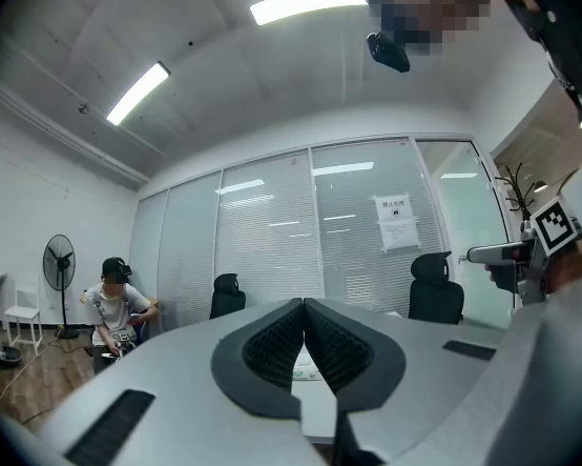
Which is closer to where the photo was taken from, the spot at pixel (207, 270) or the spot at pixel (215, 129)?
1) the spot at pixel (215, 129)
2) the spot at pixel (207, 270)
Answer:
2
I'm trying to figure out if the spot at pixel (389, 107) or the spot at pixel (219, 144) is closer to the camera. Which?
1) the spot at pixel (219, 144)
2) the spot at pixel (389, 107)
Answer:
2
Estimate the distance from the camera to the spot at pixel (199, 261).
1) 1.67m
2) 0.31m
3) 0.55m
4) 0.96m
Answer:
1
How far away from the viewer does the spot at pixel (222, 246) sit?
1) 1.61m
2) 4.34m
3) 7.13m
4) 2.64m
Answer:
1
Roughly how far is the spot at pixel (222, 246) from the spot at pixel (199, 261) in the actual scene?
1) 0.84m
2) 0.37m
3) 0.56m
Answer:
2
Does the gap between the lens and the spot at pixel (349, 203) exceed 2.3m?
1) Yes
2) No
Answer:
2
